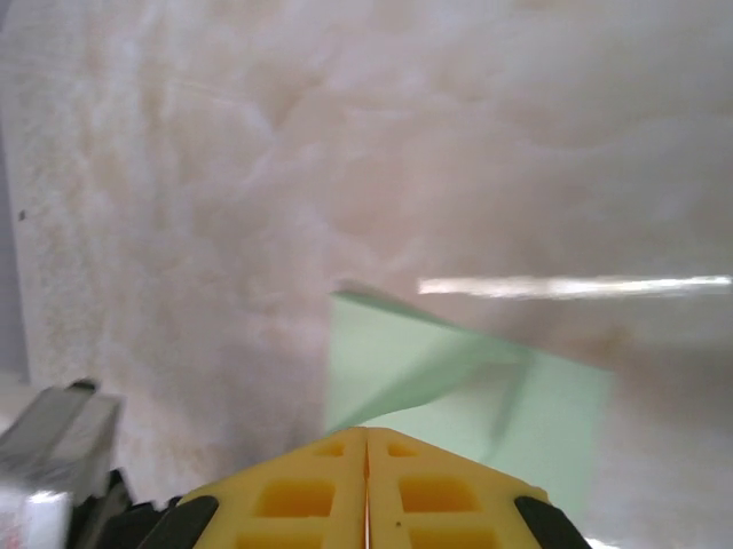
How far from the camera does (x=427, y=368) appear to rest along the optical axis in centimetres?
13.9

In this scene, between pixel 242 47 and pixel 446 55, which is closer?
pixel 446 55

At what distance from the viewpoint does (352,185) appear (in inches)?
6.10

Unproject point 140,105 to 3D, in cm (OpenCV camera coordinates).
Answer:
(-13.6, -10.4, 26.7)

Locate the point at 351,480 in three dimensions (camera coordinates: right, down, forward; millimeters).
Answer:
(-2, 31, 68)

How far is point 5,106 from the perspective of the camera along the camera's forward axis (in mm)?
526

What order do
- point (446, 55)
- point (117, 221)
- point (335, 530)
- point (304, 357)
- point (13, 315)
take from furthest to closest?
point (13, 315)
point (117, 221)
point (304, 357)
point (446, 55)
point (335, 530)

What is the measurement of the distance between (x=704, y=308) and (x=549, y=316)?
3.2 cm

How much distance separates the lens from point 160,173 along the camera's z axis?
0.255 metres

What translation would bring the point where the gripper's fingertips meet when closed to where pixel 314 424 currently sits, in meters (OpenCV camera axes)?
(-0.022, 0.023, 0.086)

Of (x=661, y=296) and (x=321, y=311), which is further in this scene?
(x=321, y=311)

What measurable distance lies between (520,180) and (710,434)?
6.9 cm

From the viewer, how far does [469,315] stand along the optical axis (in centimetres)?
12.8

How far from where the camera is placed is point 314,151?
0.166 metres

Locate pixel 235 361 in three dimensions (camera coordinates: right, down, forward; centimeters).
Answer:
(-6.3, 4.0, 21.7)

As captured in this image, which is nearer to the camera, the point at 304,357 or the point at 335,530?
the point at 335,530

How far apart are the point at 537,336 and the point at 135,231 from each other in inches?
10.29

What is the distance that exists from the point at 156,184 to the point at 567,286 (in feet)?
0.774

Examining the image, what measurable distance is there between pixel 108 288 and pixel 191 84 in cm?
18.5

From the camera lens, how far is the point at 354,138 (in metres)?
0.152

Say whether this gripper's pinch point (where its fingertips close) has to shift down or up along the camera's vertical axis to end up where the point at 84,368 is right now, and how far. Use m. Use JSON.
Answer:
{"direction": "down", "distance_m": 0.044}

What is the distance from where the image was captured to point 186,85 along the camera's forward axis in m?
0.228

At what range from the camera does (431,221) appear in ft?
0.440

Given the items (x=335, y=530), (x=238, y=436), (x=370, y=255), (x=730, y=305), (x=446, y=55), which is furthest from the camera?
(x=238, y=436)

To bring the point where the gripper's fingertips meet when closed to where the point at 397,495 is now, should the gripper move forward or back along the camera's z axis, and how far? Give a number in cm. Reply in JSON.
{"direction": "back", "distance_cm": 2.9}

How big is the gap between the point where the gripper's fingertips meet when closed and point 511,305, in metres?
0.054

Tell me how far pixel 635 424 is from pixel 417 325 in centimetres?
6.3
